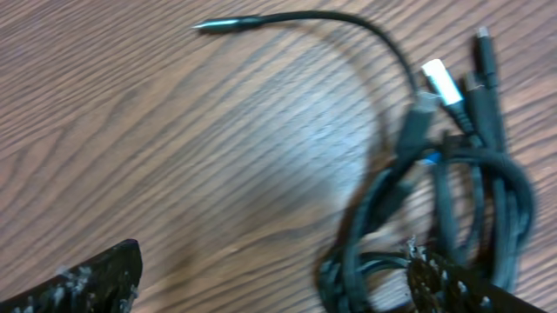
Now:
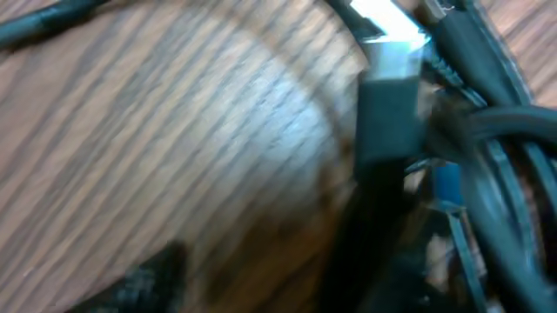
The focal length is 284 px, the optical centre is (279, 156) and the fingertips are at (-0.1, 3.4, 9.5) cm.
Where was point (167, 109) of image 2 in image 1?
[293, 97]
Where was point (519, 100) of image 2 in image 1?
[501, 149]
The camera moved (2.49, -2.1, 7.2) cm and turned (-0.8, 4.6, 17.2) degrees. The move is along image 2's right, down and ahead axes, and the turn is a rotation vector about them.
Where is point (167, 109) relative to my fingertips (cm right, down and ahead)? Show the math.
Match in image 1: (293, 97)
Lens distortion: small
Without the rotation = (293, 97) rotated by (0.8, -4.6, -17.2) degrees = (252, 95)
Parallax in x = 252 - 167 = 85 px
Pixels from centre = 252 - 279 = -27 px
Depth = (focal length * move right - pixels from centre * move ahead) / parallax = (284 * 2.49 - (-27) * 7.2) / 85 = (707.16 - (-194.4)) / 85 = 901.56 / 85 = 10.6 cm
Right of the camera = (x - centre x) * depth / focal length = (167 - 279) * 10.6 / 284 = -4.2 cm
Down from the camera = (y - centre y) * depth / focal length = (109 - 156) * 10.6 / 284 = -1.8 cm
Offset = (right, down, depth) - fingertips = (-4.2, -1.8, 10.6) - (-0.1, 3.4, 9.5) = (-4.1, -5.2, 1.1) cm
Between the fingers? no
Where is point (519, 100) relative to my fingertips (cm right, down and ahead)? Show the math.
Match in image 1: (501, 149)
Lens distortion: small
Without the rotation = (501, 149) rotated by (0.8, -4.6, -17.2) degrees = (455, 87)
Parallax in x = 455 - 519 = -64 px
Pixels from centre = 455 - 279 = 176 px
Depth = (focal length * move right - pixels from centre * move ahead) / parallax = (284 * 2.49 - 176 * 7.2) / (-64) = (707.16 - 1267.2) / (-64) = -560.04 / (-64) = 8.8 cm
Right of the camera = (x - centre x) * depth / focal length = (519 - 279) * 8.8 / 284 = 7.4 cm
Down from the camera = (y - centre y) * depth / focal length = (100 - 156) * 8.8 / 284 = -1.7 cm
Offset = (right, down, depth) - fingertips = (7.4, -1.7, 8.8) - (-0.1, 3.4, 9.5) = (7.5, -5.1, -0.7) cm
Between the fingers? no
